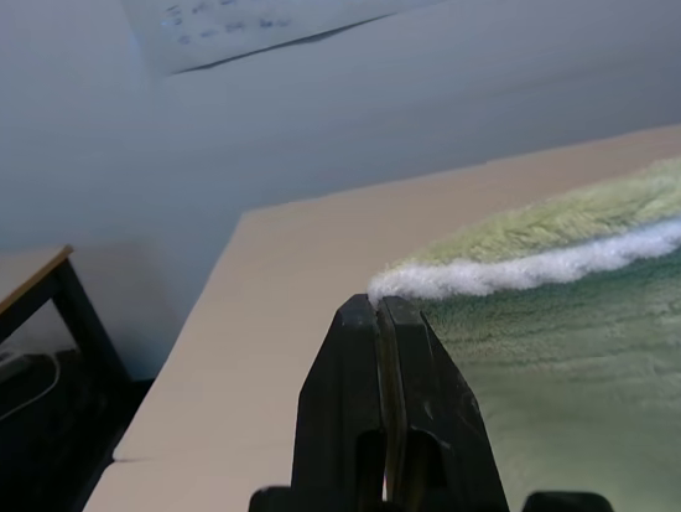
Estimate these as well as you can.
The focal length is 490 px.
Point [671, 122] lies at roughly 4.0 ft from the camera.
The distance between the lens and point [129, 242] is 4.6 ft.
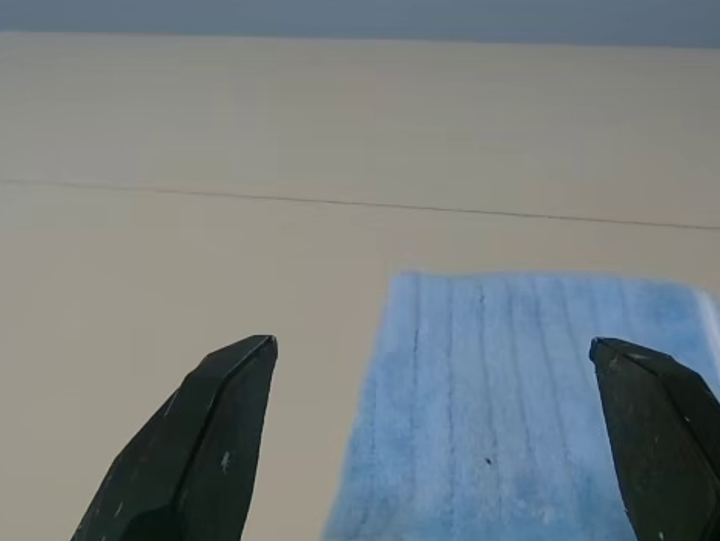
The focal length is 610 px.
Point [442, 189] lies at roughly 1.3 ft from the camera.
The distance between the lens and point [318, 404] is 0.8 ft.
